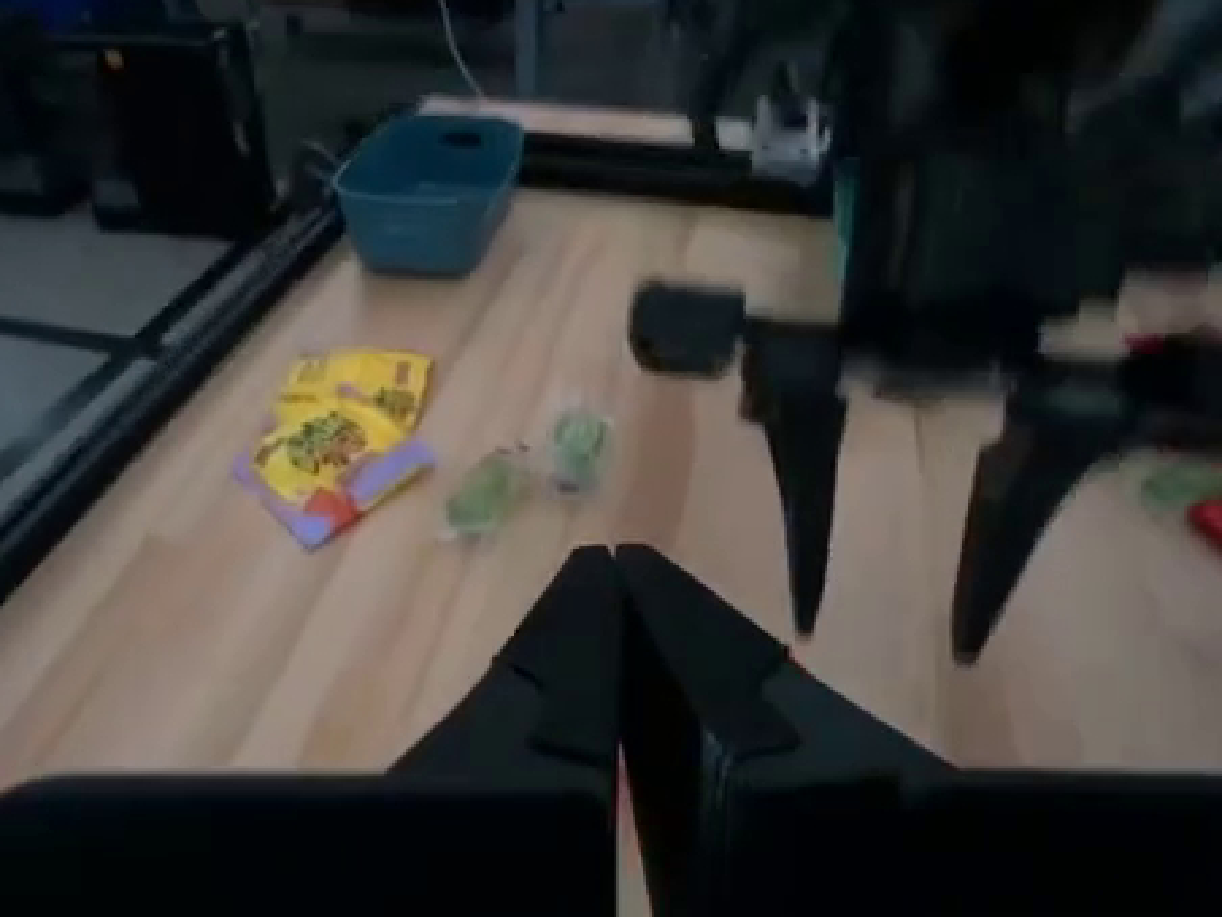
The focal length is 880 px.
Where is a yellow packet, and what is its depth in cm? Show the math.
Position in the image: (379, 377)
Edges: (286, 384), (427, 393)
Size in pixels = sqrt((427 - 286)^2 + (393 - 384)^2) = 141 px
True size: about 7.7 cm
Depth = focal length * true size / size in pixels = 880 * 7.7 / 141 = 48.1 cm
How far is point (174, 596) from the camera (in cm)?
37.7
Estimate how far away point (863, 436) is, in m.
0.452
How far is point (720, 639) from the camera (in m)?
0.079
